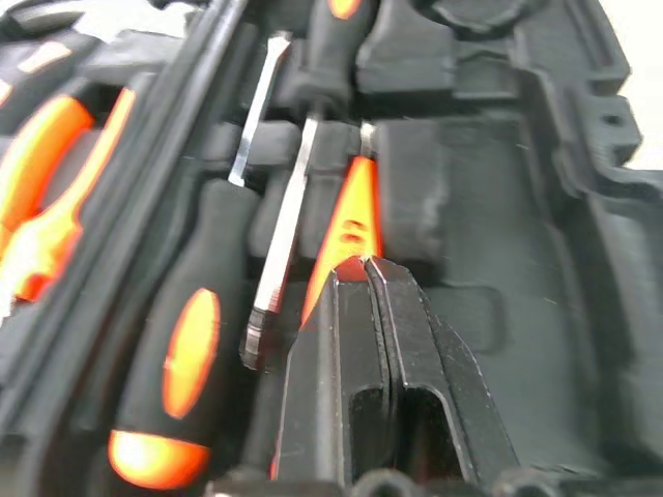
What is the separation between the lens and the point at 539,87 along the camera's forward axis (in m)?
0.12

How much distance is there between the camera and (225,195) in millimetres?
120

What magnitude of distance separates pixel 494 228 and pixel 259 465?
8.7 cm

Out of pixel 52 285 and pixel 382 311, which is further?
pixel 52 285

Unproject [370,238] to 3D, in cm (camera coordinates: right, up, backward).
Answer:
(1.0, 0.3, -10.2)

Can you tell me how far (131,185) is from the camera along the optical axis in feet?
0.39

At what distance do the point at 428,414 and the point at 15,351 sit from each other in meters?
0.10

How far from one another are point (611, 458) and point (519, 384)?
0.02 meters

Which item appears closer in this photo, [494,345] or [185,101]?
[494,345]

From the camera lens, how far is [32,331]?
0.322 ft

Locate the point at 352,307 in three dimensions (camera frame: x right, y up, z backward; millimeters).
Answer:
(4, -9, -69)

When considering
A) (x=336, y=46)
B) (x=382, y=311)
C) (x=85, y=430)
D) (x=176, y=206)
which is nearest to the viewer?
(x=382, y=311)

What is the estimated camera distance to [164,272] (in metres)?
0.11

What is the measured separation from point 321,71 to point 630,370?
0.402 feet

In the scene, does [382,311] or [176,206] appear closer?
[382,311]

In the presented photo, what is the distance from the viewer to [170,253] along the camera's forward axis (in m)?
0.11

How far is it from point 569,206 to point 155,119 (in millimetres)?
127

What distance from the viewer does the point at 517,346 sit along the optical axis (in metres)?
0.10

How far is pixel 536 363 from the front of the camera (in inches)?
3.90

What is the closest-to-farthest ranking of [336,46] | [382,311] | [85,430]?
[382,311] → [85,430] → [336,46]

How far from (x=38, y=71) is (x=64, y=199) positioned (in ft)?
0.26

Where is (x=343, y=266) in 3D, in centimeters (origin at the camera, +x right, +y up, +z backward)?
(0.3, -0.3, -8.7)

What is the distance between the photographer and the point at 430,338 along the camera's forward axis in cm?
6.5
